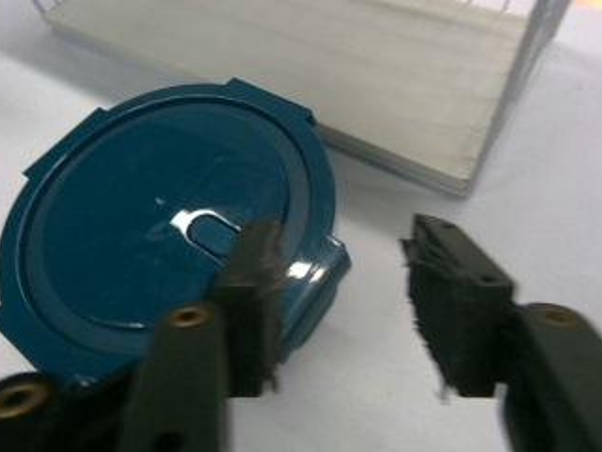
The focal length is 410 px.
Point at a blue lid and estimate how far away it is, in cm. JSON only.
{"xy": [190, 162], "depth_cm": 18.8}
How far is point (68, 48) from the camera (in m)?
0.356
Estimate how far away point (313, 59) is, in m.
0.289
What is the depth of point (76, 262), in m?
0.171
